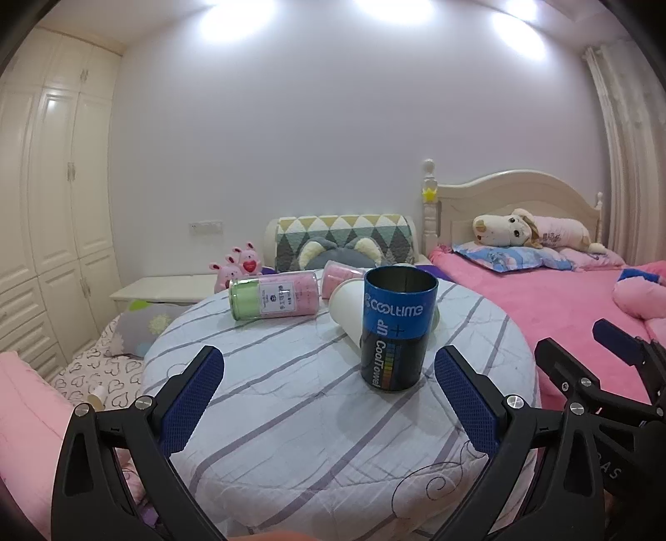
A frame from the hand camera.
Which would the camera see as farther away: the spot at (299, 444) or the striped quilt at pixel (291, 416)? striped quilt at pixel (291, 416)
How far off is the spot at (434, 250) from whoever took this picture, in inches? 52.0
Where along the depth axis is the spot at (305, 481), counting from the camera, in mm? 134
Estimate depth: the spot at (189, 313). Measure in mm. 404
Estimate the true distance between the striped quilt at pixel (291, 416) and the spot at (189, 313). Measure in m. 0.302
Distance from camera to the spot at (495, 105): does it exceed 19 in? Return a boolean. true
